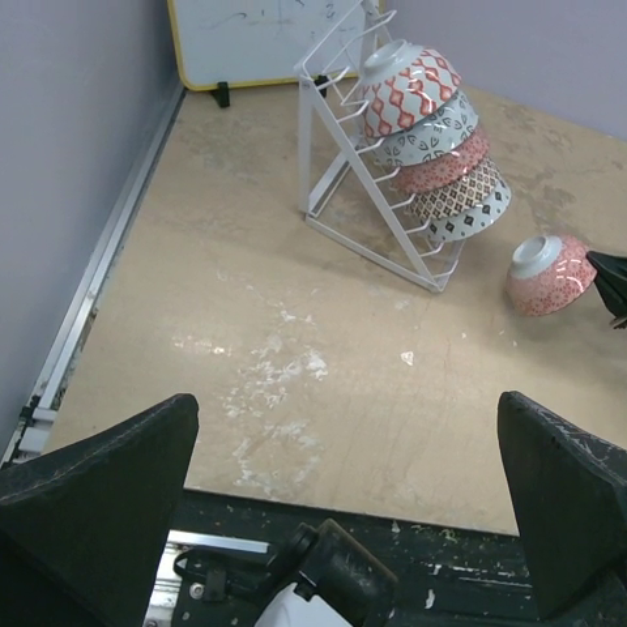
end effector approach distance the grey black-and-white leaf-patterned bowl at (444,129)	15.5in
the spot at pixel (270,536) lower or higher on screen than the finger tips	lower
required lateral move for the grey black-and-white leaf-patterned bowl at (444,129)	right
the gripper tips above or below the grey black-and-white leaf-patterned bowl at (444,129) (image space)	below
